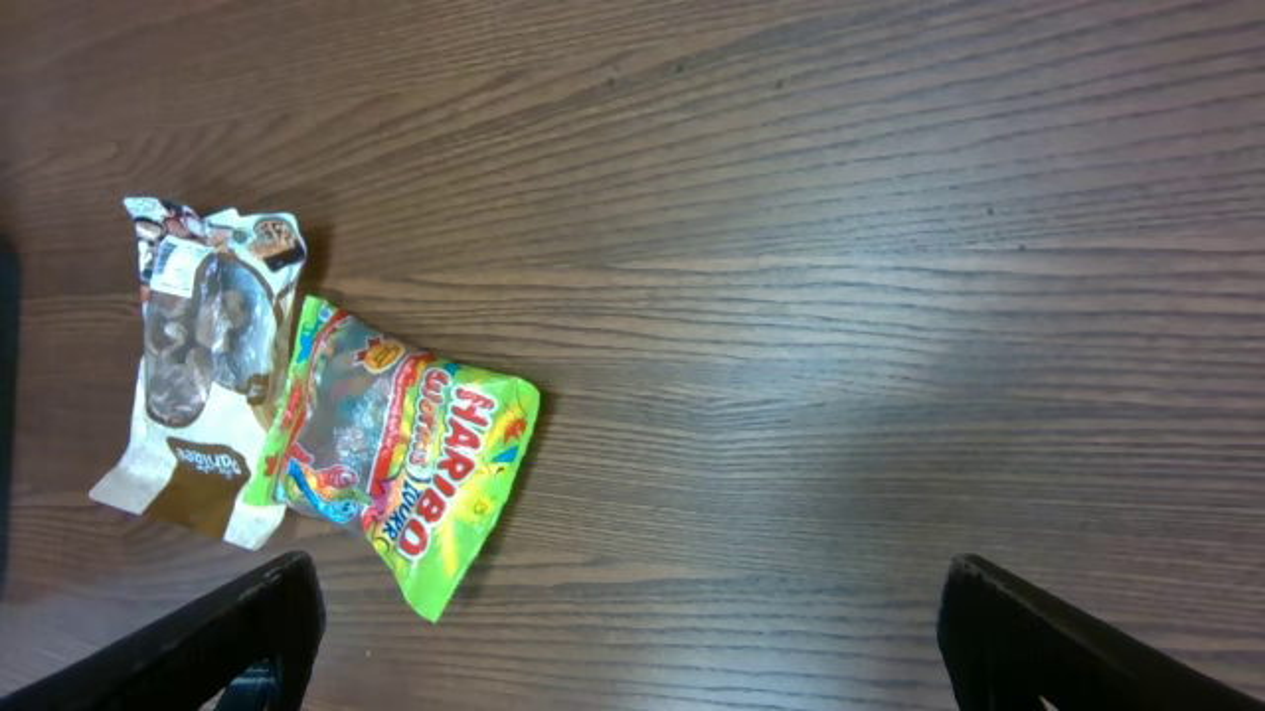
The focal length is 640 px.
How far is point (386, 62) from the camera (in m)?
0.42
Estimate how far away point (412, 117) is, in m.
0.41
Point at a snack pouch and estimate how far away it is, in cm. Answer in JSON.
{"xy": [402, 431], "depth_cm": 37.5}
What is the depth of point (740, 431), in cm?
33.2
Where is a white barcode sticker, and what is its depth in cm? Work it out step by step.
Pixel: (178, 259)
Opposite edges: (172, 293), (187, 242)
Apparent size = sqrt((187 - 172)^2 + (293 - 242)^2) = 53 px
Real size: about 3.6 cm
Distance from the camera = focal length * real size / apparent size = 640 * 3.6 / 53 = 43.5 cm
